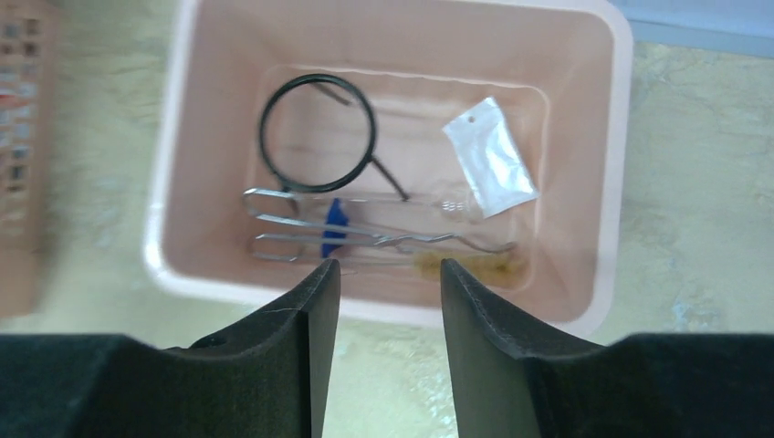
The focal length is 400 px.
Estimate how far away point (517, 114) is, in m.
0.371
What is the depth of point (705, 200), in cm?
37.4
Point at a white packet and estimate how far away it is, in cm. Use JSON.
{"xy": [476, 131], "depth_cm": 36.9}
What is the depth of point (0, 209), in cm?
36.7
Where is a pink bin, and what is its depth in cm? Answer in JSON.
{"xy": [434, 54], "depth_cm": 31.5}
